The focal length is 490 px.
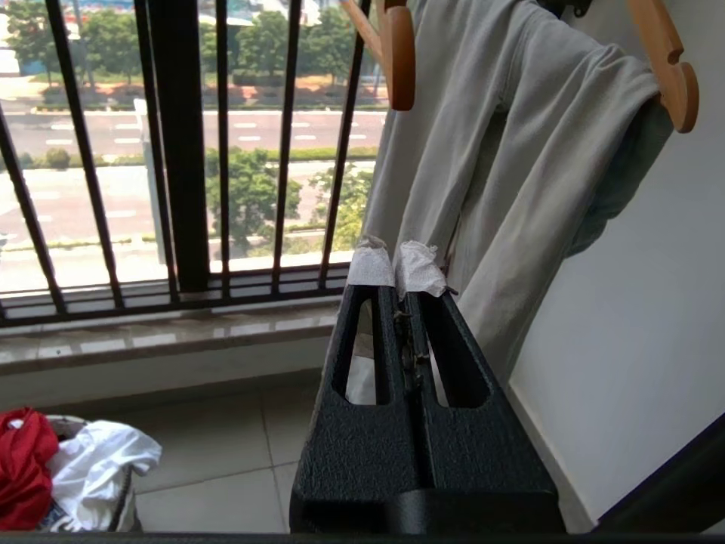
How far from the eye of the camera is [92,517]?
0.713 meters

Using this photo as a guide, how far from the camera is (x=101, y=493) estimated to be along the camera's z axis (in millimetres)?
724

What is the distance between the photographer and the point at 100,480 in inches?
29.02

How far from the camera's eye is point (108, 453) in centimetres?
76.8

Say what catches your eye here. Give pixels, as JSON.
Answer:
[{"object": "pale hanging clothes", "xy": [500, 188]}]

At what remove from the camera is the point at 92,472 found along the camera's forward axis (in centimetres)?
75.0

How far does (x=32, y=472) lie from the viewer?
705mm
